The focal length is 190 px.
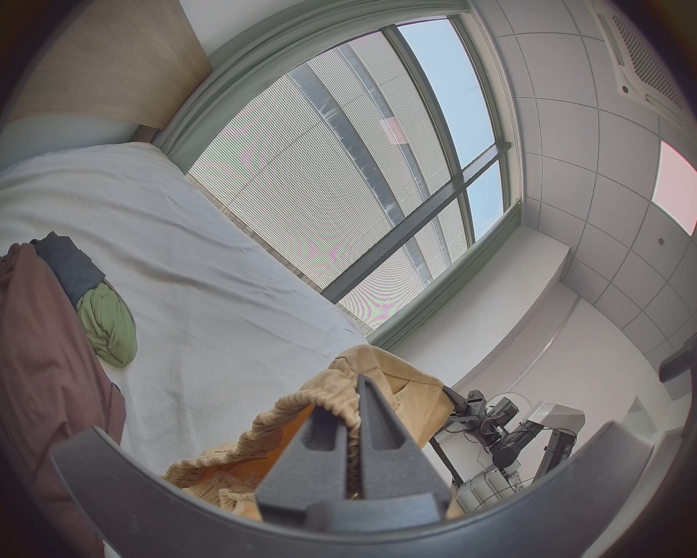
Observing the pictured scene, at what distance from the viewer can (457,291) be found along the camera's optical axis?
82.10 inches

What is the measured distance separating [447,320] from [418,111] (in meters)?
2.080

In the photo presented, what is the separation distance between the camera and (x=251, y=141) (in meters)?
0.852

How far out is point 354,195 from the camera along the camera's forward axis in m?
1.300

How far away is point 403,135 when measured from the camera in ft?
3.823

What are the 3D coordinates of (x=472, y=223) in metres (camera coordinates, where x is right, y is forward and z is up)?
(1.417, 1.865, 0.641)

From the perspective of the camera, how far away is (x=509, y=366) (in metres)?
1.734

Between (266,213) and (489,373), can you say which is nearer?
(266,213)

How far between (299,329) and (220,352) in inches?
16.09

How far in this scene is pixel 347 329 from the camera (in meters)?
1.350

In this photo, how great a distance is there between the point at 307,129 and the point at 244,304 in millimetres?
1057

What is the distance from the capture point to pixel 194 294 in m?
0.392

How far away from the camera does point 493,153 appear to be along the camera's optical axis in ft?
4.728

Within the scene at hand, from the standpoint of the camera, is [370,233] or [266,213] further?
[370,233]

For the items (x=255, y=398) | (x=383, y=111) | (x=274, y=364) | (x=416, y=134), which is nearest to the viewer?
(x=255, y=398)

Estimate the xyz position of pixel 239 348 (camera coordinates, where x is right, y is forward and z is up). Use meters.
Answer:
(-0.271, 0.412, -0.173)

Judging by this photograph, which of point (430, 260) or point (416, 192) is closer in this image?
point (416, 192)

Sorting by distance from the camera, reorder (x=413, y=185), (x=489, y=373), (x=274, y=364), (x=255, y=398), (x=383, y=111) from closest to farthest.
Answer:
(x=255, y=398) < (x=274, y=364) < (x=383, y=111) < (x=413, y=185) < (x=489, y=373)

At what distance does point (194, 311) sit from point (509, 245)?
9.997ft

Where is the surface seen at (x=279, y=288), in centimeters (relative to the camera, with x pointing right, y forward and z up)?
(-33.2, 87.6, -4.3)

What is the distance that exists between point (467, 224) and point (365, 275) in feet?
4.419

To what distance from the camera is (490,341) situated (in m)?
1.633

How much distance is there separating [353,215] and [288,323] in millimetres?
973
